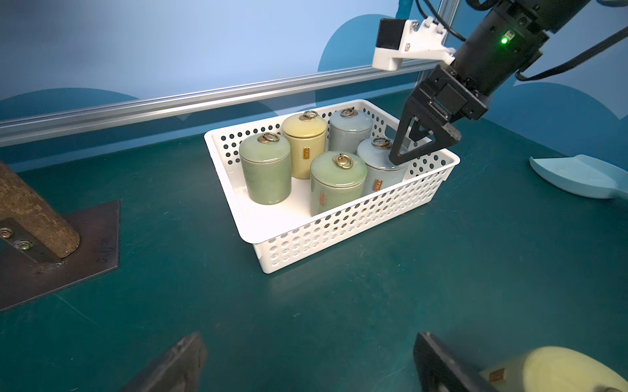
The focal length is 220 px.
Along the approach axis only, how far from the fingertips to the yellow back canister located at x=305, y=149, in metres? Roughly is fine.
0.32 metres

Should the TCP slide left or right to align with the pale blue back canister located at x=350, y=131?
Right

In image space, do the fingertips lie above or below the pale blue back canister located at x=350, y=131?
Below

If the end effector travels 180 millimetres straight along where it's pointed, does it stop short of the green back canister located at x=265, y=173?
Yes

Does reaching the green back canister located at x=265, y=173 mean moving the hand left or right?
Left

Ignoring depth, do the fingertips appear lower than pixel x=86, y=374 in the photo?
No

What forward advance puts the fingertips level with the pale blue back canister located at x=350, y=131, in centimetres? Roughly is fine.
33 centimetres

